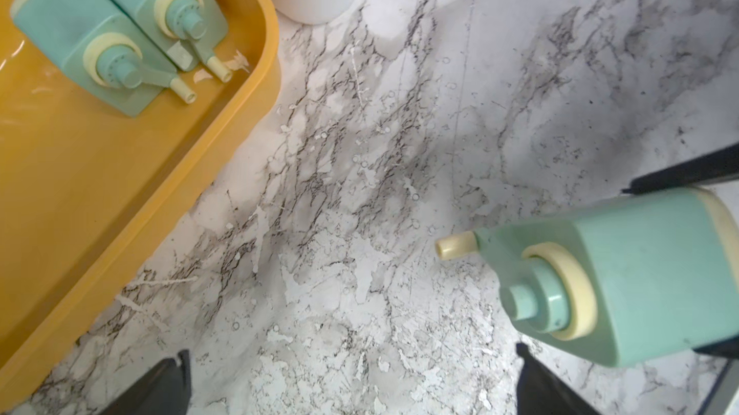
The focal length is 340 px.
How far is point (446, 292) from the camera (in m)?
0.249
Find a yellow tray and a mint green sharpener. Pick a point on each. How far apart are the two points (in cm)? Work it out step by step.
Yellow tray: pixel (13, 195), depth ≈ 27.5 cm
Mint green sharpener: pixel (64, 14), depth ≈ 21.1 cm
Offset in the image plane ≈ 14.2 cm
Depth offset = 27.5 − 21.1 = 6.4 cm
Total distance = √(offset in the image plane² + depth offset²) = √(14.2² + 6.4²) = 15.6 cm
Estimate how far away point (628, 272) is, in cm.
11.1
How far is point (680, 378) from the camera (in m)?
0.232
